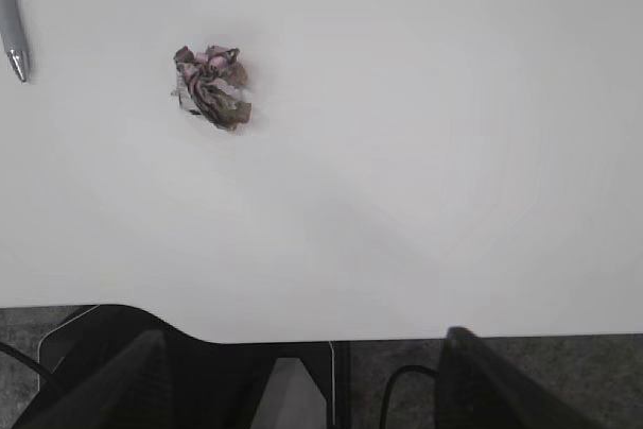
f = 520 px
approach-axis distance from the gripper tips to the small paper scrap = 174 millimetres
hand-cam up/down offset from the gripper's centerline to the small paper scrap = 36 millimetres up
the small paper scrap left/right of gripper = left
